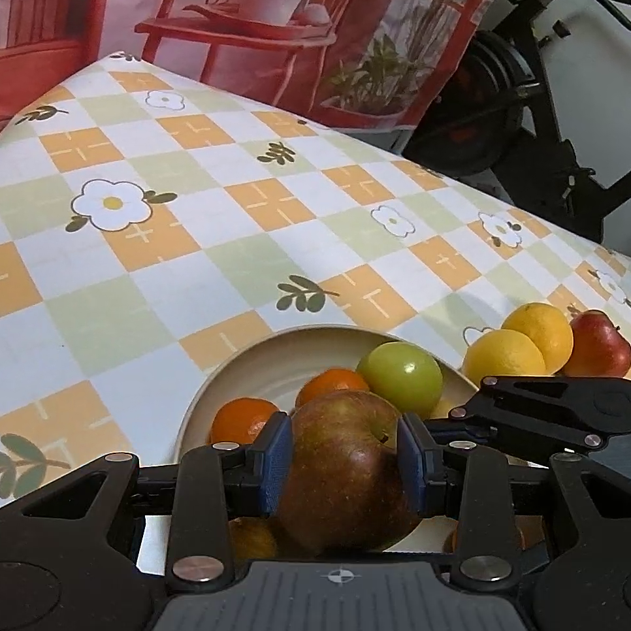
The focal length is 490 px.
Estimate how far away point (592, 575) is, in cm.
5.4
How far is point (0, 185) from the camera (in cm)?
26.2
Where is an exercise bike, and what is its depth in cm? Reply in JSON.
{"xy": [473, 129], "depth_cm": 137.3}
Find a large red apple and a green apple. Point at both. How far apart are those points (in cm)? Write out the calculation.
Large red apple: at (603, 353), depth ≈ 33.5 cm
Green apple: at (396, 370), depth ≈ 23.8 cm
Offset across the image ≈ 17.3 cm
Depth offset = 33.5 - 23.8 = 9.7 cm
Straight-line distance = √(offset across the image² + depth offset²) = √(17.3² + 9.7²) = 19.8 cm
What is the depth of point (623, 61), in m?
1.216
